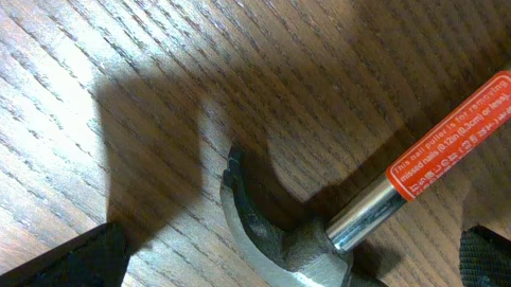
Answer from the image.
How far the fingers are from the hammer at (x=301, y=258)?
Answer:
Around 0.9 centimeters, I'd say.
